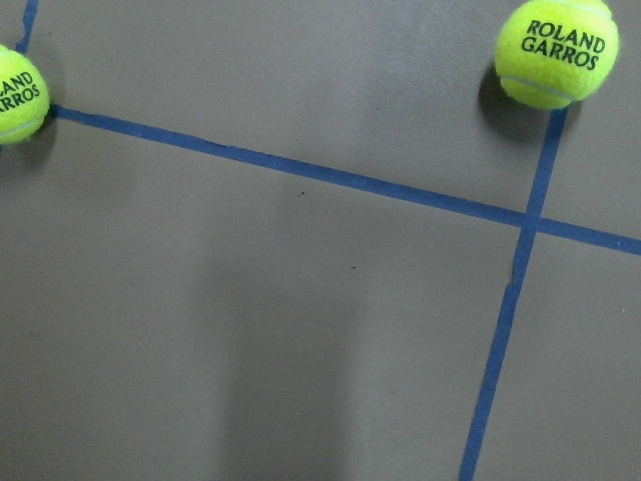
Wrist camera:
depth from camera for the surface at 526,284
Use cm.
about 31.7 cm
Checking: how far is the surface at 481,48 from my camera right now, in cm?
about 32.2 cm
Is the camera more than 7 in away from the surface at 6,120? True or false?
true
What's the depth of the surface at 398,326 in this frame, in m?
about 0.325 m
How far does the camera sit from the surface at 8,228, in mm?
about 357 mm
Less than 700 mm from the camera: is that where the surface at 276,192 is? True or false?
true
